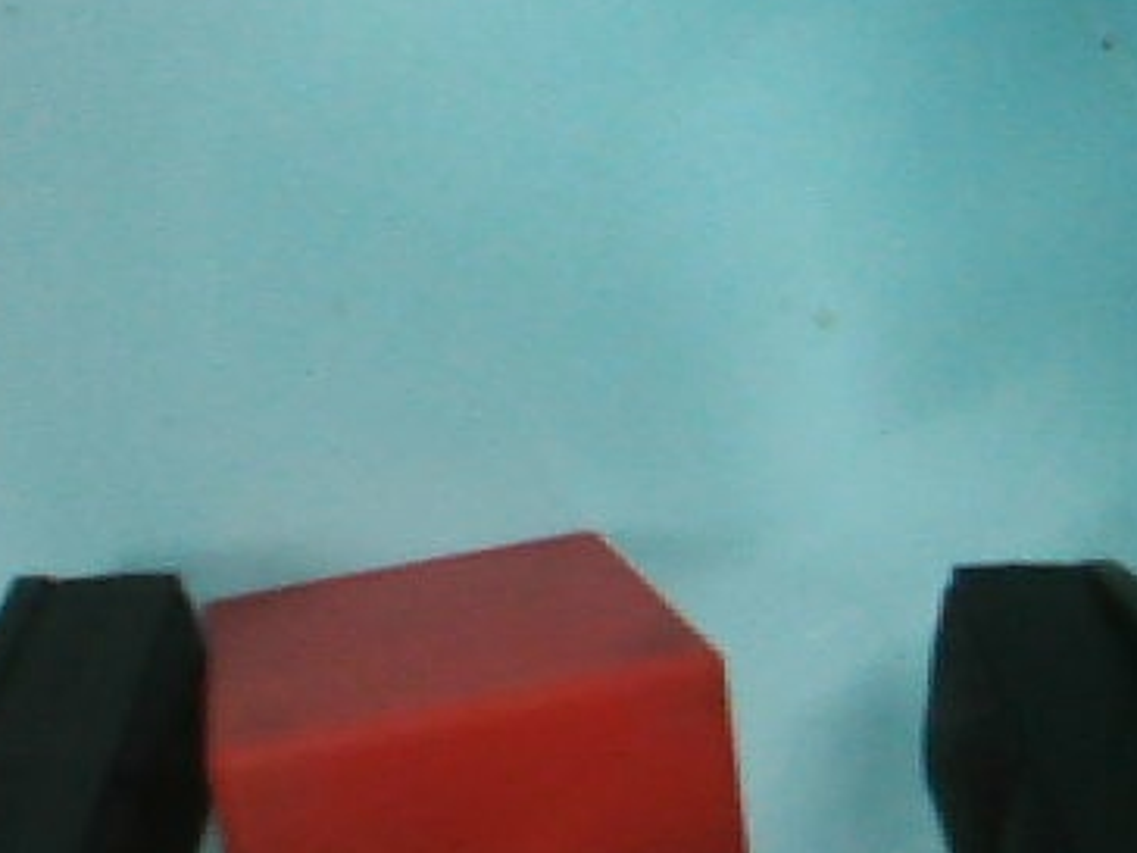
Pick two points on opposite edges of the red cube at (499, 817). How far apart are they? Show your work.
Real size ≈ 3.3 cm
Edges: (229, 852), (735, 788)
Size in pixels = √((735 - 229)² + (852 - 788)²) = 510 px
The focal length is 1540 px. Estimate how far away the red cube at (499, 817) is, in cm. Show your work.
Depth = focal length × real size / size in pixels = 1540 × 3.3 / 510 = 10.0 cm
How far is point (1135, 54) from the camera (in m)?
0.146
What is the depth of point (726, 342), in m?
0.151
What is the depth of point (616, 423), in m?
0.148
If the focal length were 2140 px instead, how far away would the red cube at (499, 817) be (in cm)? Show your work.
Depth = focal length × real size / size in pixels = 2140 × 3.3 / 510 = 13.8 cm
